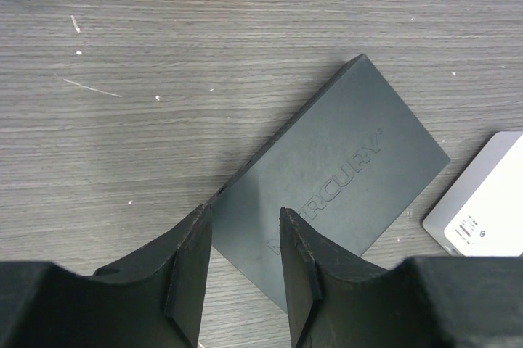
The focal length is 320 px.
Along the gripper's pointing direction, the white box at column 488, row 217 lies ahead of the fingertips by 1.6 inches.
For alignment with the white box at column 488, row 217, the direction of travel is right.
